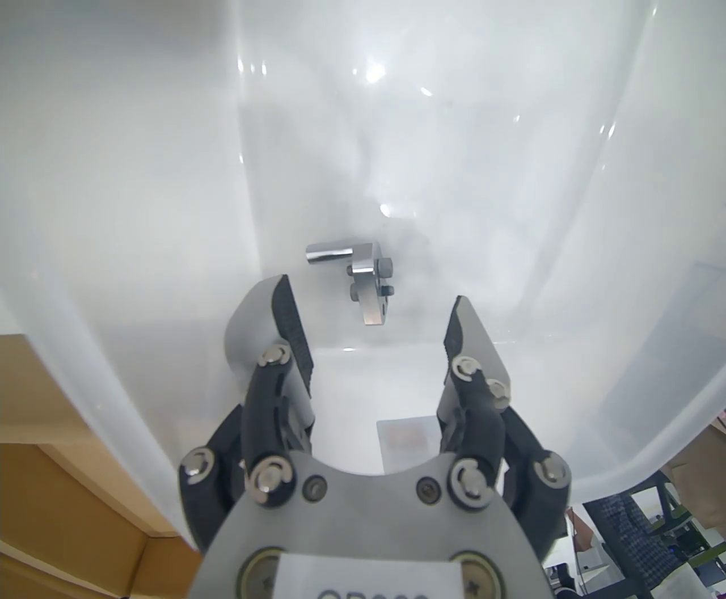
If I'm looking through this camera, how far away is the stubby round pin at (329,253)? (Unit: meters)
About 0.131 m.

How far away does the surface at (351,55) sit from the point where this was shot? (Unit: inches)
About 4.0 in.

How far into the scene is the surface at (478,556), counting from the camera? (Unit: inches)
About 1.9 in.

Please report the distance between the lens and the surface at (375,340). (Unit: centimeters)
About 18.1 cm.

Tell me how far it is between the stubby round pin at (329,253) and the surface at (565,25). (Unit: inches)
About 5.7 in.

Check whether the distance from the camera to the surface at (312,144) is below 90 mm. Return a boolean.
False

